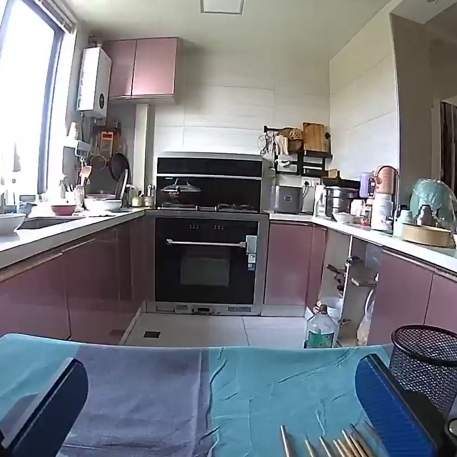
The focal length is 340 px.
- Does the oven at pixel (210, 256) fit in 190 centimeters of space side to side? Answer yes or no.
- Yes
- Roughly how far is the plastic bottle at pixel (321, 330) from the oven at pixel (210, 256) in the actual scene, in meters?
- It comes to 1.011 meters.
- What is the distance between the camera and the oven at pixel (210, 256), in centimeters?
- 246.8 centimeters, roughly.
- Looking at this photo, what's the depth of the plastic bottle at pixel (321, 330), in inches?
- The plastic bottle at pixel (321, 330) sits about 72.2 inches away.
